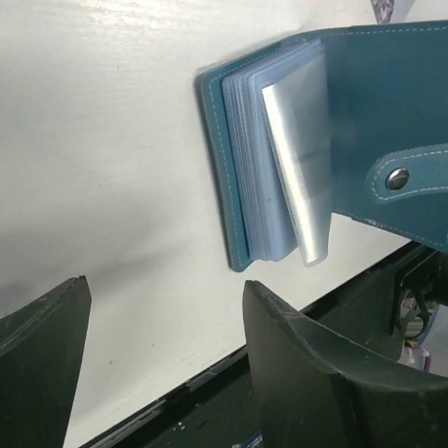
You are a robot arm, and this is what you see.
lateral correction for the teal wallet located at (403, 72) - right: 9.9 centimetres
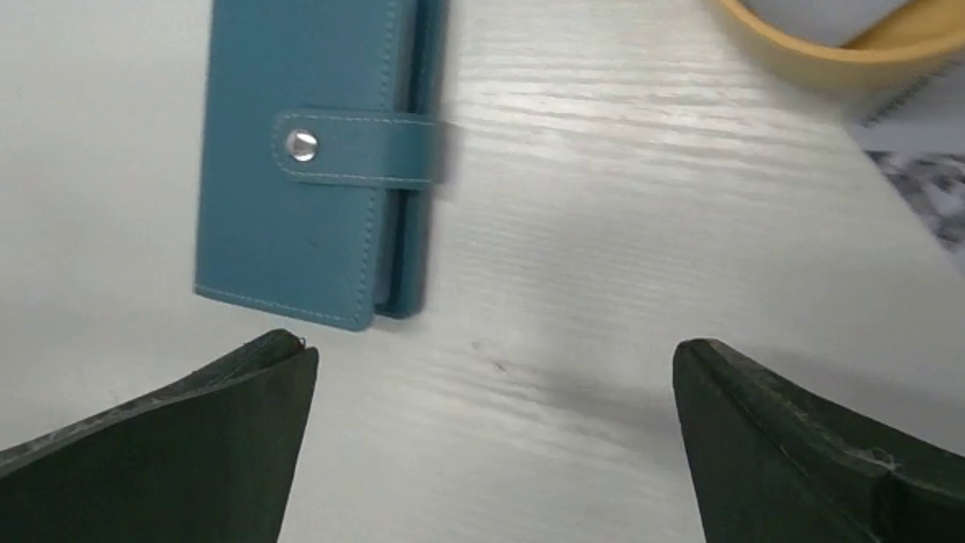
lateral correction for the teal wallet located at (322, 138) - left: 4.9 centimetres
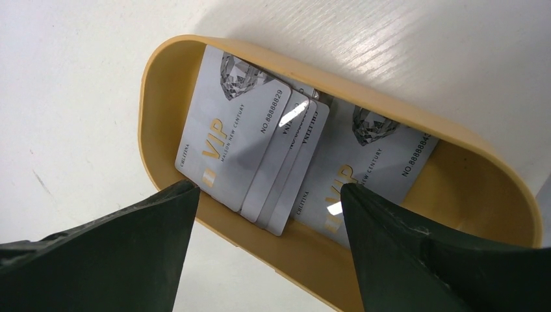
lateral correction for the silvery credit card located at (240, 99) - left: 1.6 centimetres
